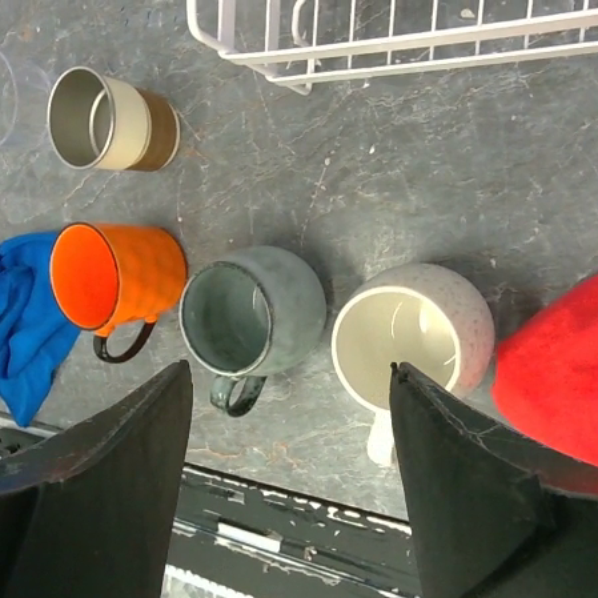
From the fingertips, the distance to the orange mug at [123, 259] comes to 30.0 cm.
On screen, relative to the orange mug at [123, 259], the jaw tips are lower.
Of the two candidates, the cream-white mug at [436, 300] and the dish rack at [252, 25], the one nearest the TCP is the cream-white mug.
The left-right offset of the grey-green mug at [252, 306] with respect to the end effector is 3.2 cm to the left.
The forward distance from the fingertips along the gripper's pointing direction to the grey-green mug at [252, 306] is 18.9 cm.
